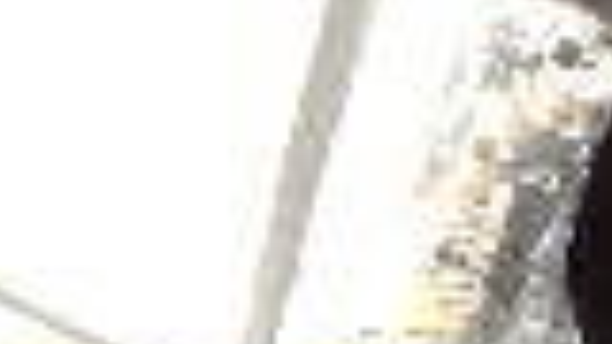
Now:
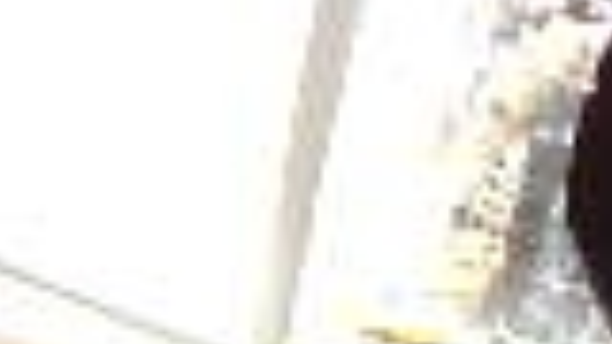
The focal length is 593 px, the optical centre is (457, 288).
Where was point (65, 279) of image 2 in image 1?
[43, 302]
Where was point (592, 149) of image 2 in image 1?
[592, 214]
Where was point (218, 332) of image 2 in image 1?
out of view
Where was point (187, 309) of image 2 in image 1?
[164, 339]
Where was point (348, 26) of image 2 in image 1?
[345, 66]
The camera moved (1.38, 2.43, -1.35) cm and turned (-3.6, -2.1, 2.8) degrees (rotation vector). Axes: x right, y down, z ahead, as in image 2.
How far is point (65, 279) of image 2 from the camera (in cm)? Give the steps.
Match in image 1: (43, 302)
Lens distortion: too large to triangulate
Depth by eye ≈ 158.0 cm
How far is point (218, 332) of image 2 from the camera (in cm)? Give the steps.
Match in image 1: out of view, so can't triangulate
Depth by eye ≈ 161.8 cm
